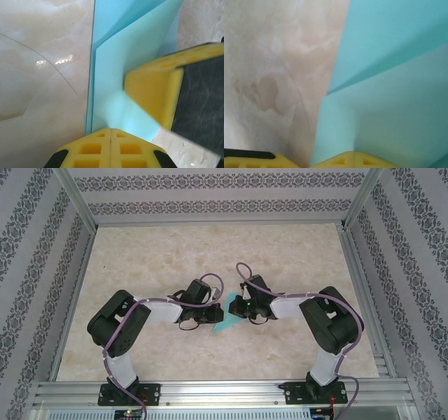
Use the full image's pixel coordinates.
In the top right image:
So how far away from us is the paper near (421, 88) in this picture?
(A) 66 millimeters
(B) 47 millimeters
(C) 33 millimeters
A
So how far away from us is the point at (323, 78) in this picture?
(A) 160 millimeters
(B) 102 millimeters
B
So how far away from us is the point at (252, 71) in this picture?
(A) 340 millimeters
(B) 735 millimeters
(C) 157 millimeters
C
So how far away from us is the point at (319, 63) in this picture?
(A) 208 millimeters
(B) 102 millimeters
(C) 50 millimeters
B
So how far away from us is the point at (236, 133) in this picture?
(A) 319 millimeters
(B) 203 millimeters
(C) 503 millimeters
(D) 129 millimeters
B
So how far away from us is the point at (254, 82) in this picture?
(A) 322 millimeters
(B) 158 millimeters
B
